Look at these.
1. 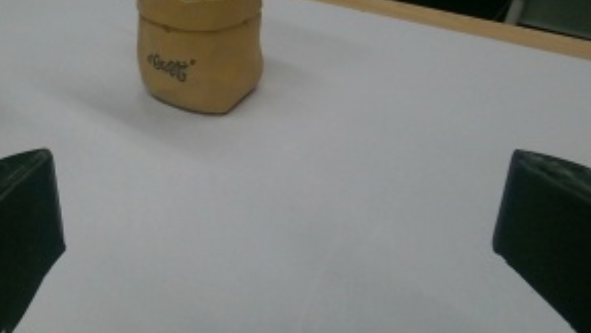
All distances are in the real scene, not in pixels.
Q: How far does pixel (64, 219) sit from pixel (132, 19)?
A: Close to 0.258 meters.
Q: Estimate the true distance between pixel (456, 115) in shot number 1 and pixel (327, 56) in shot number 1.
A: Just about 0.111 meters.
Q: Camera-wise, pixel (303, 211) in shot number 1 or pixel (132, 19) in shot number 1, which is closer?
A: Pixel (303, 211) in shot number 1 is closest.
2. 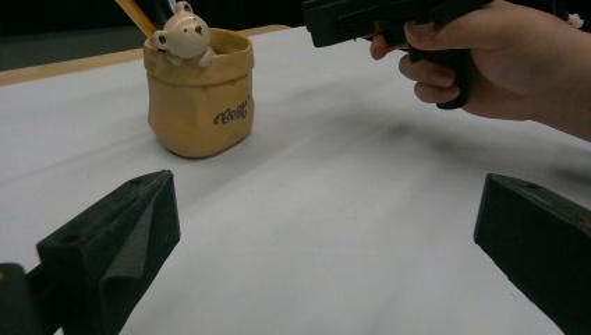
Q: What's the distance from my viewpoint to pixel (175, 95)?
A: Depth: 0.208 meters.
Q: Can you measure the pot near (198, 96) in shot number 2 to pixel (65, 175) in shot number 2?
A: My estimate is 0.109 meters.
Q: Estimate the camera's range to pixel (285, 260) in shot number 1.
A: The depth is 0.200 meters.
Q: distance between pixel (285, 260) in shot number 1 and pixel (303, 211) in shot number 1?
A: 0.032 meters
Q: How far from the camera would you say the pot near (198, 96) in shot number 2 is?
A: I'd say 0.207 meters.
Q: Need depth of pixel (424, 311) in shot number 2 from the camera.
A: Depth: 0.158 meters.
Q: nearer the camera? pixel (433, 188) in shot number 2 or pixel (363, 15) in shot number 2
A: That would be pixel (363, 15) in shot number 2.
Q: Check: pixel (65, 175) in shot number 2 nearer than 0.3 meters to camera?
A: Yes.
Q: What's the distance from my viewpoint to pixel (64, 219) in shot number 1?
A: 0.211 meters or so.
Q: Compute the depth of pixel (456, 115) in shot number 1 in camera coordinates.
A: Roughly 0.296 meters from the viewpoint.
